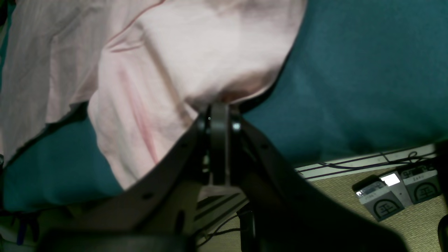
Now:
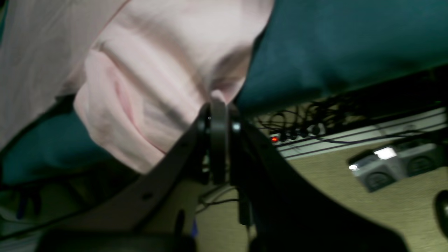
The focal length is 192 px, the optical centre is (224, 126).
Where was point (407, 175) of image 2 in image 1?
[414, 202]
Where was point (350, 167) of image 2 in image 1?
[356, 194]
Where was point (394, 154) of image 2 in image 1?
[399, 180]
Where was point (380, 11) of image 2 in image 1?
[394, 88]
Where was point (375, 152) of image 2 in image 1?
[381, 179]
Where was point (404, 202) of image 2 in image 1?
[412, 231]
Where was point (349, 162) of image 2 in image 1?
[355, 188]
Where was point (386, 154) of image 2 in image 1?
[392, 180]
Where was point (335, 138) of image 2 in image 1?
[338, 163]
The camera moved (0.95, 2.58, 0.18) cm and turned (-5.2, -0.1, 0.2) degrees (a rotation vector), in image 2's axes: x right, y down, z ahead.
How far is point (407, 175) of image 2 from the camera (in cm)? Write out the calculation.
Match in image 1: (414, 202)
Lens distortion: small
With the camera's turn undone = (414, 202) rotated by (5.2, 0.1, -0.2) degrees = (409, 182)
Parallax in y = 182 − 175 = 7 px, too small to triangulate
Depth by eye ≈ 59.6 cm
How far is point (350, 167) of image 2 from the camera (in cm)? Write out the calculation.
Match in image 1: (356, 194)
Lens distortion: small
With the camera's turn undone = (356, 194) rotated by (5.2, 0.1, -0.2) degrees = (353, 175)
Parallax in y = 175 − 167 = 8 px, too small to triangulate
Depth by eye ≈ 66.5 cm
